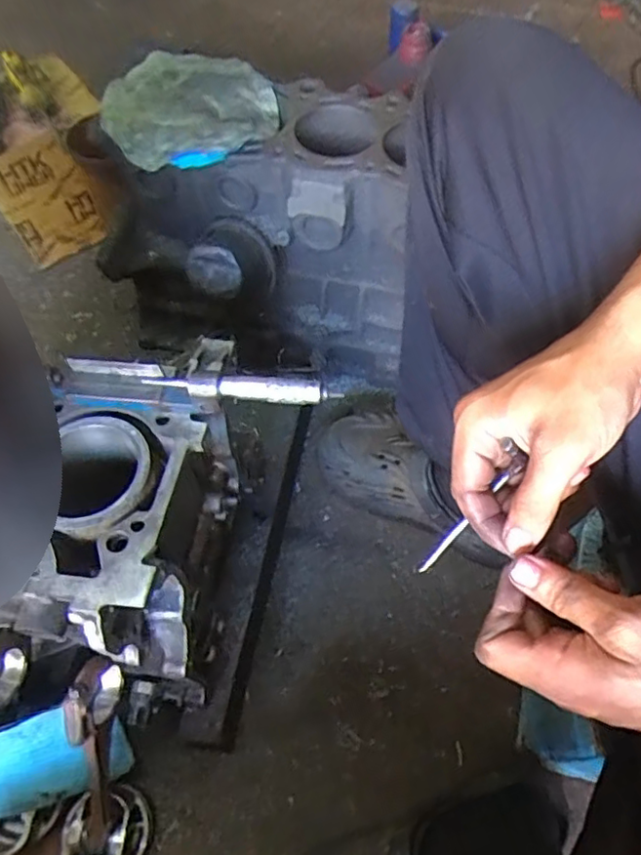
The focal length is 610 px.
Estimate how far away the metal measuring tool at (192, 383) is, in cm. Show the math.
Edge pixels: (91, 376), (344, 394)
Physical size across the line of sight ≈ 18.3 cm
Size in pixels = √((344 − 91)² + (394 − 376)²) = 254 px
Depth = focal length × physical size / size in pixels = 610 × 18.3 / 254 = 43.9 cm
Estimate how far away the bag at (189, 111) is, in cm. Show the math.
Edge pixels: (98, 111), (280, 110)
Physical size across the line of sight ≈ 19.3 cm
Size in pixels = √((280 − 98)² + (111 − 110)²) = 182 px
Depth = focal length × physical size / size in pixels = 610 × 19.3 / 182 = 64.7 cm
